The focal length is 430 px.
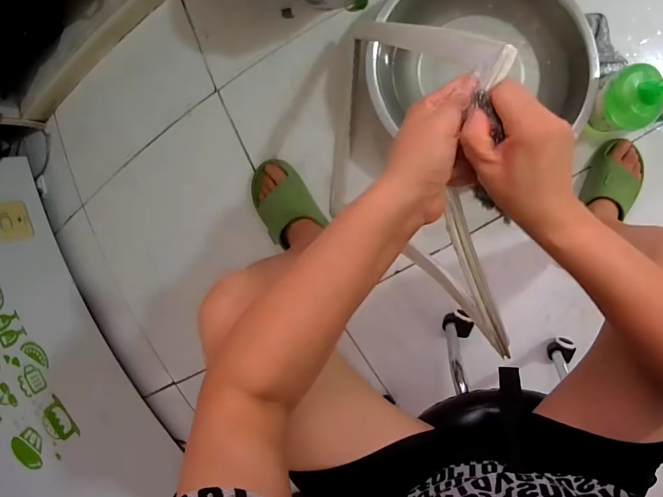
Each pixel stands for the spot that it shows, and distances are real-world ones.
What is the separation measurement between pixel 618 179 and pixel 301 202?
0.584 metres

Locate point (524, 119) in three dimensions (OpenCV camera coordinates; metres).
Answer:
(0.130, -0.088, 0.261)

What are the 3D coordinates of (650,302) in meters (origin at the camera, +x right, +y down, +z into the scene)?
(0.232, 0.049, 0.252)

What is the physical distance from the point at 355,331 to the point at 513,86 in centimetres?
65.0

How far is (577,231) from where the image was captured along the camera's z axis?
0.917 feet

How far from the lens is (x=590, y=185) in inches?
25.91

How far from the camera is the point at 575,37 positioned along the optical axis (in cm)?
56.2

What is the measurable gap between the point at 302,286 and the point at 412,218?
0.097 meters

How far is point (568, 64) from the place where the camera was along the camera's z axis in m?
0.611

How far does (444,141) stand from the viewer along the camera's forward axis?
0.293m

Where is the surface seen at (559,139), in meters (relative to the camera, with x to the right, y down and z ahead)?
(0.156, -0.074, 0.258)

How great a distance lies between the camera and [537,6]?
580 mm

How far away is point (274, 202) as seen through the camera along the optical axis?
811 mm

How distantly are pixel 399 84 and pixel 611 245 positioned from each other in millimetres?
535

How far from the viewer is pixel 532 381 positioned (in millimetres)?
774

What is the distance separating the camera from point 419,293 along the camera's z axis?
2.610 ft
